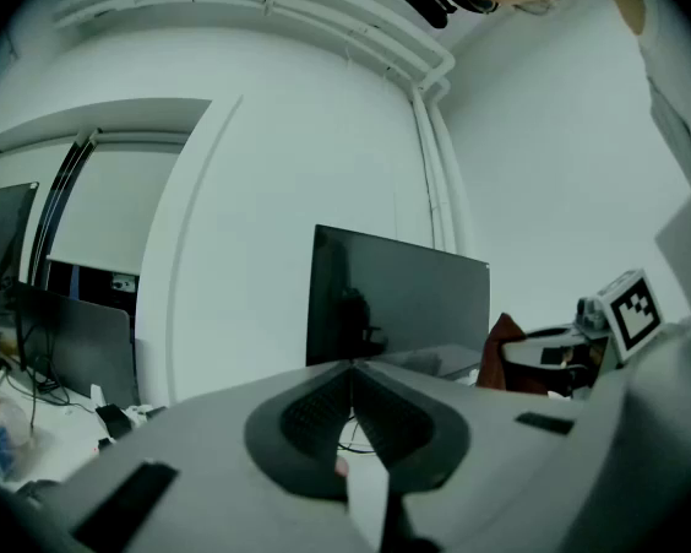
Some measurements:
Check whether the cloth seen at (x=494, y=367) lies at a greater depth than the point at (x=515, y=316).
nope
The point at (x=464, y=202) and the point at (x=299, y=321): which one is nearer to the camera? Tell me briefly.
The nearer one is the point at (x=299, y=321).
How far from the camera would you say the point at (x=234, y=321) is? No need to be exact. Tell me briefly.
Close to 46 cm.
Of the point at (x=489, y=380) and the point at (x=397, y=211), which sits deeper in the scene? Tell me briefly.
The point at (x=397, y=211), by depth.
